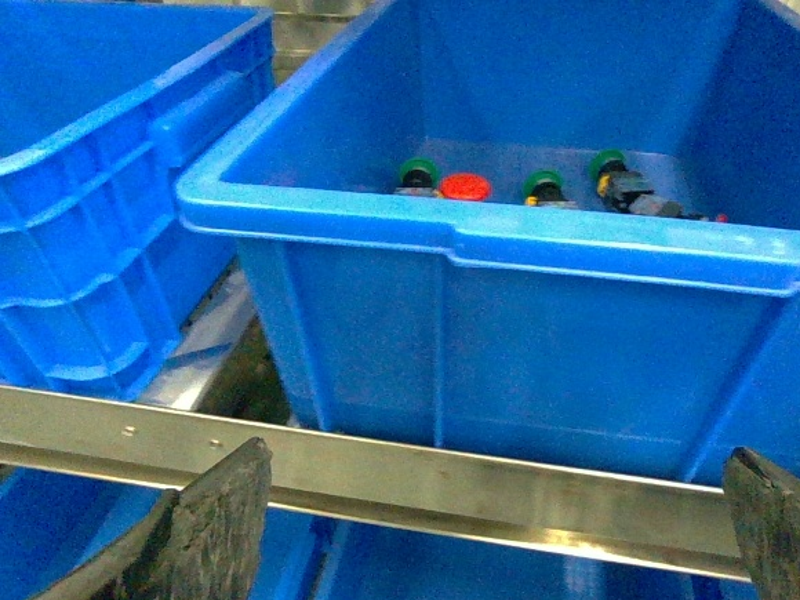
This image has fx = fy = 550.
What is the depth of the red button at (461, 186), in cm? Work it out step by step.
True span ≈ 4.9 cm
Endpoints: (439, 186), (490, 186)
Span in pixels = 490 − 439 = 51 px
Depth = focal length × true span / span in pixels = 550 × 4.9 / 51 = 52.8 cm
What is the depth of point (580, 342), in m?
0.232
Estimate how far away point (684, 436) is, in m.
0.270
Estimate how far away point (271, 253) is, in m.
0.225
